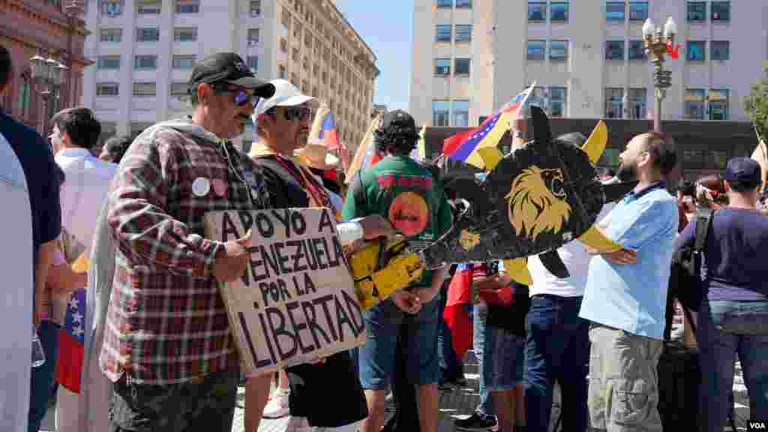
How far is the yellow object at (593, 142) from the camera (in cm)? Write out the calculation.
Opposite edges: (602, 120), (595, 165)
Physical size ≈ 22.4 cm
Size in pixels = √((602 − 595)² + (165 − 120)²) = 46 px
Focal length ≈ 690 px
Depth = focal length × physical size ÷ size in pixels = 690 × 22.4 ÷ 46 = 336.0 cm
